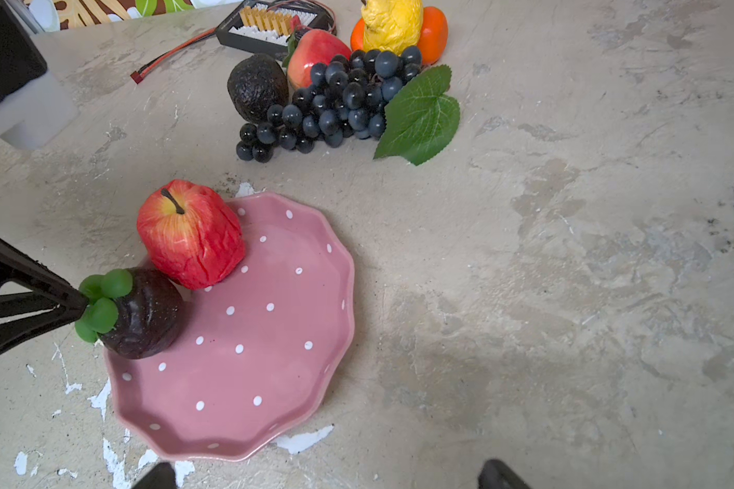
**Using only one horizontal arrow key, which one, right or left, walks a crosshair from the red apple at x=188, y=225 onto the yellow fruit at x=393, y=13?**
right

**Which side of the red apple is the inner side, facing the yellow fruit at x=393, y=13, in the image, right or left?**
right

**Suppose the gripper picks items starting from the bottom of the frame and working up. Which of the red apple or the yellow fruit at x=393, y=13 does it pick first?**
the red apple

**Which side of the photo, bottom or top, should a crop start from so that the yellow fruit at x=393, y=13 disappears before the red apple?**
top

**For the slowest grab of the fruit bowl at x=237, y=383, should the gripper parked at the left or right edge of the picture be used?**
right

